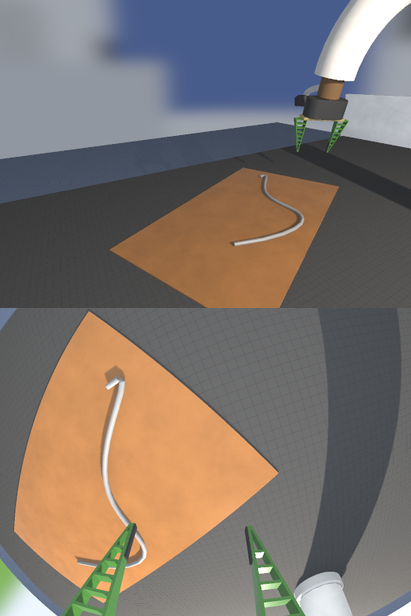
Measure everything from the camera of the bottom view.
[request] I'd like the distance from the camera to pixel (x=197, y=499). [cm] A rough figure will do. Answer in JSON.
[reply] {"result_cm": 23}
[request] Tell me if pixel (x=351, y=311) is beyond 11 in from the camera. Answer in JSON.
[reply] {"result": false}
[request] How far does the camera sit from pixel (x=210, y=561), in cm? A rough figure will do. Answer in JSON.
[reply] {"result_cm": 27}
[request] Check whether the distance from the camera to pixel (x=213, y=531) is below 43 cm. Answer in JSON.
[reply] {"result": true}
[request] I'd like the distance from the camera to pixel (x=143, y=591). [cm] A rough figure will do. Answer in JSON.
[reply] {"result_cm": 32}
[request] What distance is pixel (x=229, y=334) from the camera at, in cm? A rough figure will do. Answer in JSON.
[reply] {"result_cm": 16}
